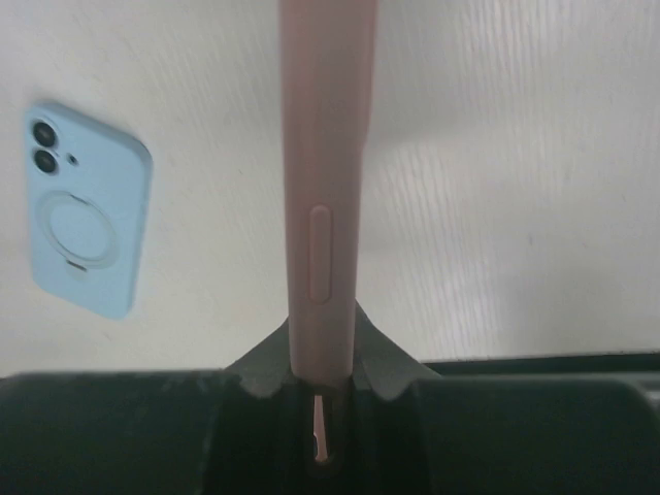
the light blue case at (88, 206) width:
0.078 m.
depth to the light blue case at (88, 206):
0.249 m.
